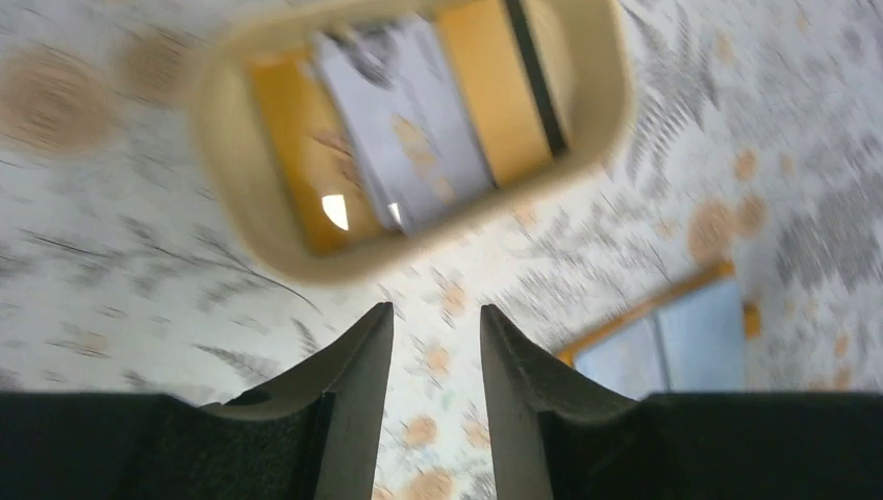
How far must I translate sideways so my jaws align with the beige oval plastic tray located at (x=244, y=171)? Measure in centimetres. left: 8
For this image, determine the depth of the beige oval plastic tray. Measure in centimetres. Just the number. 19
